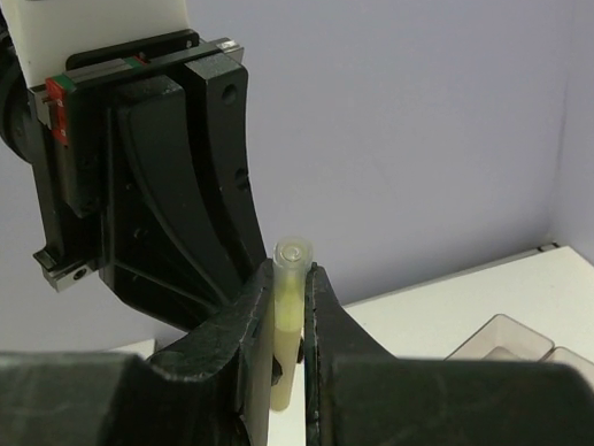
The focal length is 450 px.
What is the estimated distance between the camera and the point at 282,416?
50mm

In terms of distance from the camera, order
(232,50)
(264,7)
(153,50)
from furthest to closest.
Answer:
(264,7), (232,50), (153,50)

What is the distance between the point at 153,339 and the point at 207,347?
2.398 ft

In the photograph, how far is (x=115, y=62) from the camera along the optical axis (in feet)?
0.442

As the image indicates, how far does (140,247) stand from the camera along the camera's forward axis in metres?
0.177

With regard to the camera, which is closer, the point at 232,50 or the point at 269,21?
the point at 232,50

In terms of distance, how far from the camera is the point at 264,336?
88 millimetres

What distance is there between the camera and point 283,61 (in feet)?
1.853

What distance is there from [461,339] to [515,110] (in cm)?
34.9

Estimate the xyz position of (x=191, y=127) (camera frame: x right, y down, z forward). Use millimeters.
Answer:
(-36, -33, 154)

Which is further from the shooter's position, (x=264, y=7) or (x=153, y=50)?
(x=264, y=7)

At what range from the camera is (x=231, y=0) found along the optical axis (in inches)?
20.26

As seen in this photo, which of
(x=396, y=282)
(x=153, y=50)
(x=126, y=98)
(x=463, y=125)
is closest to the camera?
(x=126, y=98)

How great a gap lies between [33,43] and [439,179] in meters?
0.654

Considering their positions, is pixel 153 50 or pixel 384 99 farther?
pixel 384 99

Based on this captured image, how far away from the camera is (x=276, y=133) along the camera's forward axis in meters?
0.616

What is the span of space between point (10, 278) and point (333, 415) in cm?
75.1

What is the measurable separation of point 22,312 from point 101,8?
701 millimetres

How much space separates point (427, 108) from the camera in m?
0.639

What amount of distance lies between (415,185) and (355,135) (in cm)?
13.7

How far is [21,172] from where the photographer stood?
0.580 meters

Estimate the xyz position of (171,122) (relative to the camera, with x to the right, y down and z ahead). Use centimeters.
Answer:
(-3.8, -3.1, 13.9)

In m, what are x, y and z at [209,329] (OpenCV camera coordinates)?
(-0.017, 0.021, 0.091)
